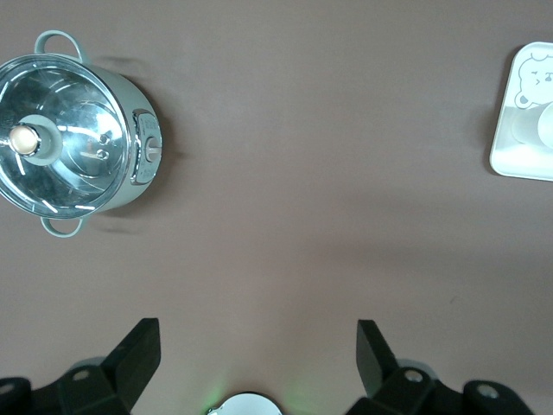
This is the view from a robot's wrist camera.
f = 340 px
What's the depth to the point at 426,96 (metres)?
Estimated at 0.584m.
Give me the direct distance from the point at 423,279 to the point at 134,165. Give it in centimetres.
They're about 56.0cm apart.
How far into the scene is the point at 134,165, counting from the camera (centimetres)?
I'd say 51.8cm.
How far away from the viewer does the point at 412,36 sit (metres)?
Approximately 0.566m.
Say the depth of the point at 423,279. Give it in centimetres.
Roughly 64.8cm from the viewpoint.
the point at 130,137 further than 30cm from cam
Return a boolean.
true
